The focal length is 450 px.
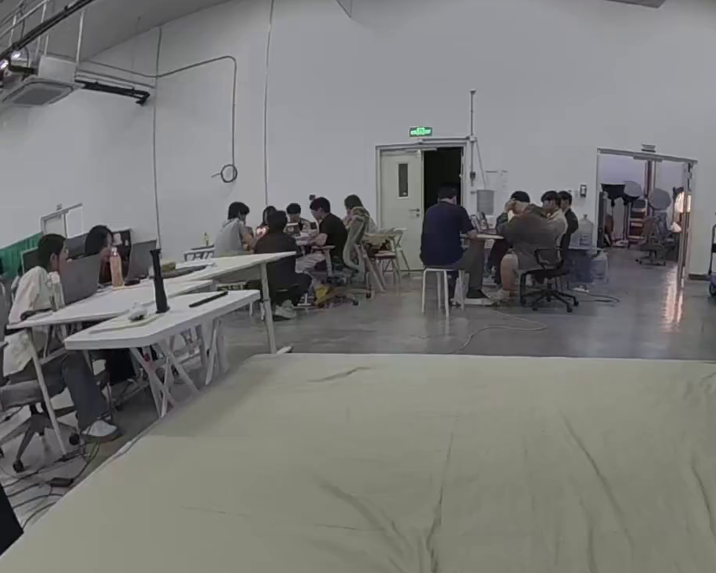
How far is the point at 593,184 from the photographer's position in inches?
251.19

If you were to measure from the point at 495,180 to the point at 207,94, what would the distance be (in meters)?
5.467

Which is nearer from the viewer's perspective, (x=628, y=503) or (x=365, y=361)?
(x=628, y=503)

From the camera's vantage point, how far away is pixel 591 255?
18.770ft

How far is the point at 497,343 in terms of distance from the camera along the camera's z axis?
3.369 meters

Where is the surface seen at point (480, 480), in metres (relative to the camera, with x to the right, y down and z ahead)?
(0.215, 0.357, 0.751)

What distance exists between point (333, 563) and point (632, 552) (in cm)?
46.1

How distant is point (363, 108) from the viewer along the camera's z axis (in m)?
7.213

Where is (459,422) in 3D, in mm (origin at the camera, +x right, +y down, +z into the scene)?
(232, 318, 996)

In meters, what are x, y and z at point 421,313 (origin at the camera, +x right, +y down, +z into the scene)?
(0.636, 0.266, 4.489)

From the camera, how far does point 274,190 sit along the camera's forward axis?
786.4cm

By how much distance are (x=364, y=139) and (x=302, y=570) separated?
7.284 meters

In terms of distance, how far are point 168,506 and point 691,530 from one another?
3.173 ft

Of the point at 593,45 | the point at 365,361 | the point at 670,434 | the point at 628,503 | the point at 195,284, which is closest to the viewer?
the point at 628,503

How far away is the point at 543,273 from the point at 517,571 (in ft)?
13.638

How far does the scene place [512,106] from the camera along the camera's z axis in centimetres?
655.7

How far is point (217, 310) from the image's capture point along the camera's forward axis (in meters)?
1.444

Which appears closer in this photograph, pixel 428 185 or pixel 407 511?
pixel 407 511

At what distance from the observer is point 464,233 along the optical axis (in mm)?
4222

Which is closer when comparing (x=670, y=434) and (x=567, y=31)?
(x=670, y=434)

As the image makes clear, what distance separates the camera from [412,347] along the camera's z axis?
3.420 metres

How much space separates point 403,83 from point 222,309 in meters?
6.524

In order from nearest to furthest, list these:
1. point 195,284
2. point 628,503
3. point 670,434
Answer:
point 628,503 < point 670,434 < point 195,284
